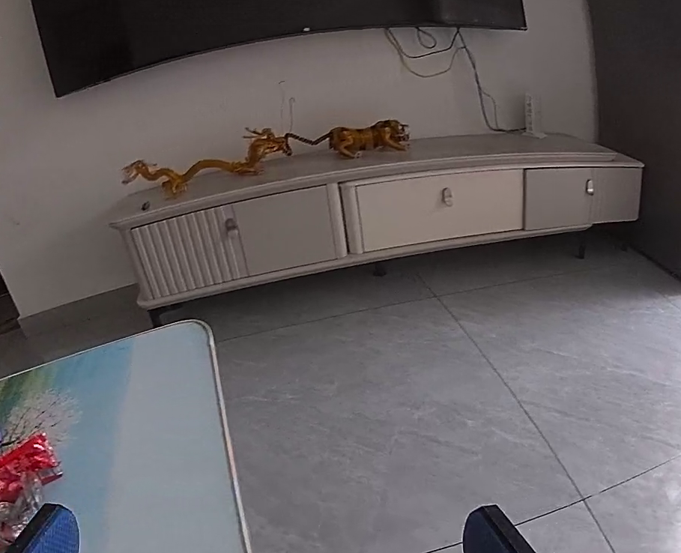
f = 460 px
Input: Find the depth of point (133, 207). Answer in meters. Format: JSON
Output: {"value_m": 1.239}
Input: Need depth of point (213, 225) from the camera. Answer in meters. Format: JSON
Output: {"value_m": 1.232}
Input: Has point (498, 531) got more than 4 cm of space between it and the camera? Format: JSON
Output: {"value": true}
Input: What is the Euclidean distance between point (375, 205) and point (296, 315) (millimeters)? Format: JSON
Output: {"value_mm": 403}
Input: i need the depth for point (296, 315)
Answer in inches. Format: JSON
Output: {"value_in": 54.0}
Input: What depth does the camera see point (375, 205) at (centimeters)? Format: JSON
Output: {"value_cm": 132.9}
